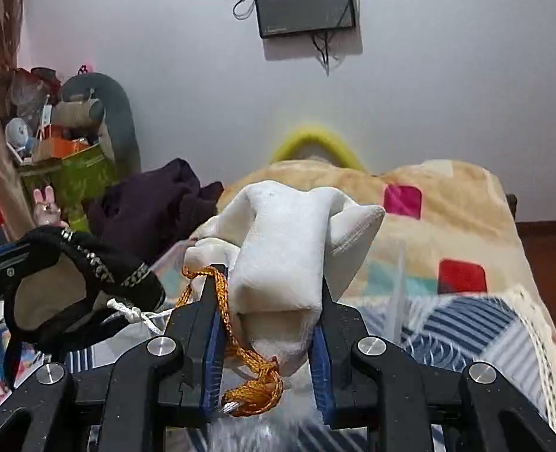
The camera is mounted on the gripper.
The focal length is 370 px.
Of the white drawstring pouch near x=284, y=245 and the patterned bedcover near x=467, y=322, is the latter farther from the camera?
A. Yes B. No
A
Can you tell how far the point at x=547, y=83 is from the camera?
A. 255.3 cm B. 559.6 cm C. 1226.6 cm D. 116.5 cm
D
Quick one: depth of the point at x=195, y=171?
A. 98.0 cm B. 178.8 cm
B
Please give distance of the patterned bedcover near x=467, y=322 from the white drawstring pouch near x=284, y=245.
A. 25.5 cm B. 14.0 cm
A
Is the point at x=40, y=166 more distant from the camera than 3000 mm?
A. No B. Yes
A
